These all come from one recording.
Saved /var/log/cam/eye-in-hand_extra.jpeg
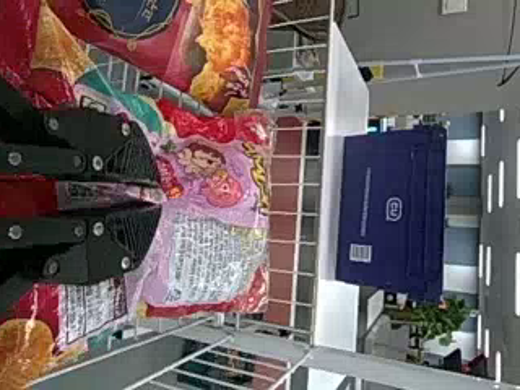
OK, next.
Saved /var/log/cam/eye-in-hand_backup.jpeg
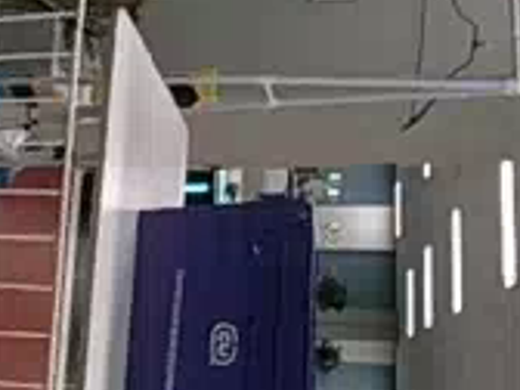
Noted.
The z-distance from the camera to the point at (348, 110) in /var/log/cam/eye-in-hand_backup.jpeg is 228.6 centimeters.
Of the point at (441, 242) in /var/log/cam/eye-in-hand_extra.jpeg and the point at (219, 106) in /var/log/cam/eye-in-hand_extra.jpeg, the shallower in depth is the point at (219, 106) in /var/log/cam/eye-in-hand_extra.jpeg.
